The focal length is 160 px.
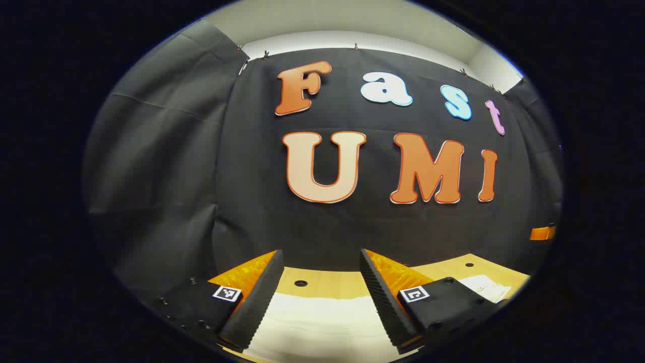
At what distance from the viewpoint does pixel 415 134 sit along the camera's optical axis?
582mm

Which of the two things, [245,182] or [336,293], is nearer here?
[336,293]

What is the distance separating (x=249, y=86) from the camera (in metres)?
0.583

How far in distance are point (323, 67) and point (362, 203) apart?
75.1 cm

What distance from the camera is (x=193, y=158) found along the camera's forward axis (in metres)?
0.476

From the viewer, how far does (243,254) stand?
2.076ft

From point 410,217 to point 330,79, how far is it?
0.791 meters

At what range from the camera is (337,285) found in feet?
1.740

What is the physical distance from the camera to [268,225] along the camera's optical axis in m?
0.651

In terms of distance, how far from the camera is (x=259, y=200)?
2.096ft

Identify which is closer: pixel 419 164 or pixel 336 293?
pixel 336 293

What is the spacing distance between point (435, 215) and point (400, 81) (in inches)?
29.70

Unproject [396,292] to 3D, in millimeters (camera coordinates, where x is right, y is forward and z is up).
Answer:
(47, 71, -75)

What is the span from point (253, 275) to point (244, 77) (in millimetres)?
912

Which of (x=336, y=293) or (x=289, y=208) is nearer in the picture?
(x=336, y=293)

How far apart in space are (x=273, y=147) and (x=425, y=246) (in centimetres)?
85.9

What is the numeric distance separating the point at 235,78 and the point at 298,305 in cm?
112.8

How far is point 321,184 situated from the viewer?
0.626 m

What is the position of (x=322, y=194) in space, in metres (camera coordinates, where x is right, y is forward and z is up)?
(0.002, 0.628, -0.037)

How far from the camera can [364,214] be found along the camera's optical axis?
2.044 feet

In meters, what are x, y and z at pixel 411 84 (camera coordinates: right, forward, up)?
(0.458, 0.567, 0.585)
